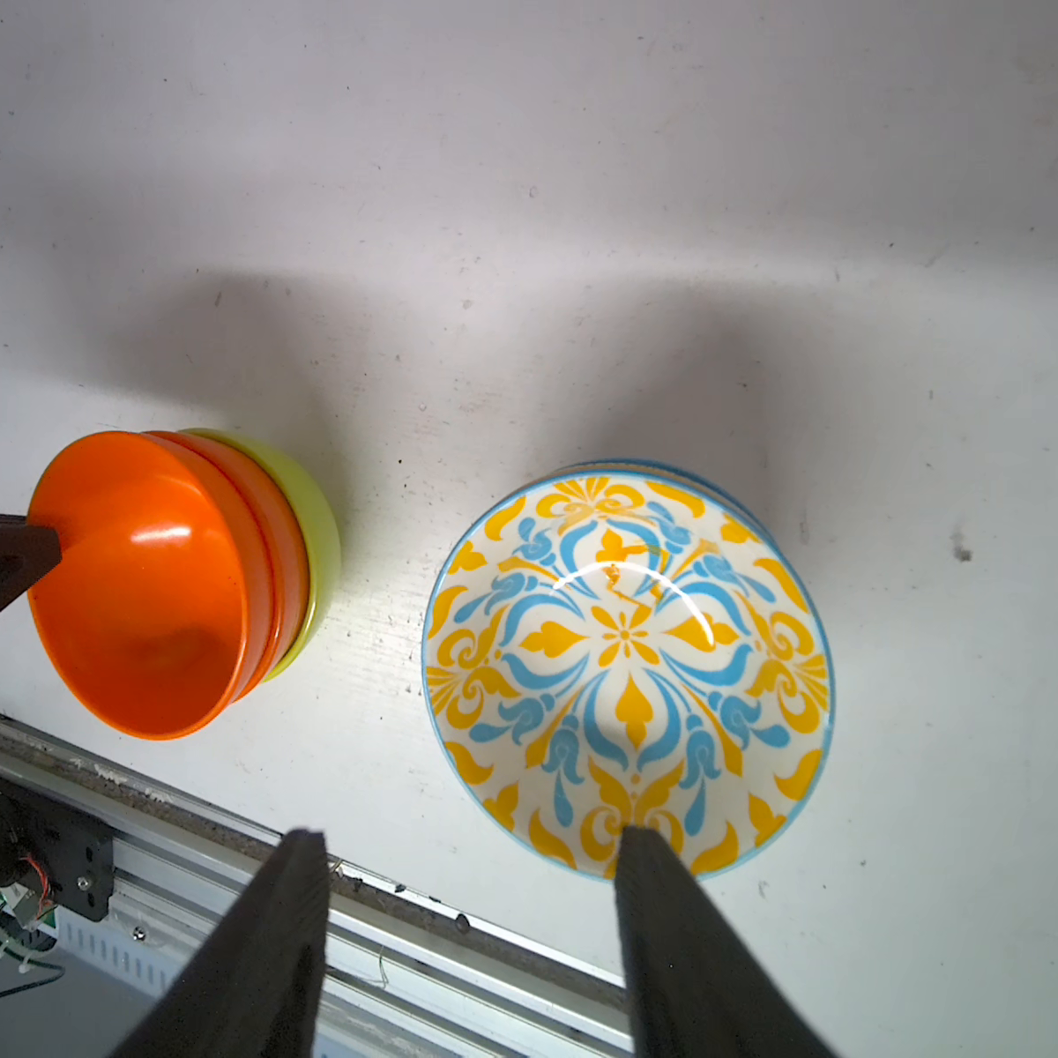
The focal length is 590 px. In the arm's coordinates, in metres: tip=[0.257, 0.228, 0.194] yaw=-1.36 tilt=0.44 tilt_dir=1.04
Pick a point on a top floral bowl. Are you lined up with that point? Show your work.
Top floral bowl: pixel (628, 641)
Spot straight below the gripper: (592, 607)
Error right in the image ~ 0.013 m
Error up in the image ~ -0.010 m
Image right, in the arm's axes = (cos(yaw), sin(yaw)) = (cos(-1.36), sin(-1.36)) = (0.209, -0.978)
Image up, in the arm's axes = (-sin(yaw), cos(yaw)) = (0.978, 0.209)
Move = error right * image right + error up * image up = 0.013 * (0.209, -0.978) + (-0.010) * (0.978, 0.209) = (-0.007, -0.015) m
Goal = tip + move = (0.257, 0.228) + (-0.007, -0.015) = (0.250, 0.213) m
Distance to move = sqrt((-0.007)**2 + (-0.015)**2) = 0.017 m
Lined up (within 0.02 m)? 0.017 < 0.02, so yes
